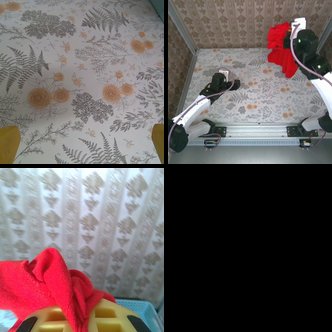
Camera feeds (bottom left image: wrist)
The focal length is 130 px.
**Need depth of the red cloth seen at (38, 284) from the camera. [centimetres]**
~7.9 cm

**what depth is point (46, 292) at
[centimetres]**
~7.9 cm

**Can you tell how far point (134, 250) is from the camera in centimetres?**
~55.4 cm

